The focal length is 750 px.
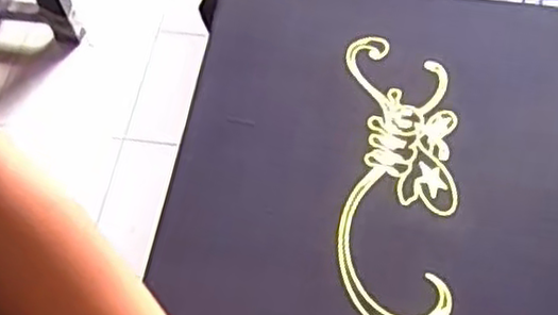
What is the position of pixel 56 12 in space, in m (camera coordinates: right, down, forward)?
(-0.544, -0.360, 1.913)

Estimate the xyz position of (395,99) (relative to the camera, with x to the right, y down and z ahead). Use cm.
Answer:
(10.7, -5.3, 67.3)

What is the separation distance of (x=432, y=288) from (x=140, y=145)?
1.298 m

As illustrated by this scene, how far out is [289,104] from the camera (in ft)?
2.287

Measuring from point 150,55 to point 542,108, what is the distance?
1.484m

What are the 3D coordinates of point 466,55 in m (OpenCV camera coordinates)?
(0.178, -0.096, 0.698)

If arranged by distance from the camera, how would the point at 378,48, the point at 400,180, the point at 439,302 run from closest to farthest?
the point at 439,302 → the point at 400,180 → the point at 378,48

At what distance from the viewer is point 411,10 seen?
729mm

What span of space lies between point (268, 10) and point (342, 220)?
249mm

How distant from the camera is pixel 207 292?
0.626 metres

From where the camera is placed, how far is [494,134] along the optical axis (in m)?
0.645

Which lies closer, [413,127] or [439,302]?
[439,302]

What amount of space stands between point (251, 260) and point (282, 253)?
0.027m

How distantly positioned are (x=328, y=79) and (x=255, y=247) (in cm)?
17.1

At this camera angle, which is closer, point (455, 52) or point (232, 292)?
point (232, 292)

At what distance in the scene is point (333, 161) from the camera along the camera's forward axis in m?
0.656

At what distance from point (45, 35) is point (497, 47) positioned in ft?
4.938

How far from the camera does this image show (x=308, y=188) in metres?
0.657

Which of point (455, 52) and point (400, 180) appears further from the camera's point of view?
point (455, 52)

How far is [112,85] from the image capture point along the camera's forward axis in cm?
201.8

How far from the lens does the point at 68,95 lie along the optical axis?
2009mm

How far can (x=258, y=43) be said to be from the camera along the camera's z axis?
0.735 metres

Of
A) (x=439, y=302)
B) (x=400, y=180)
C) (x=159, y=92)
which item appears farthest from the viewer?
(x=159, y=92)
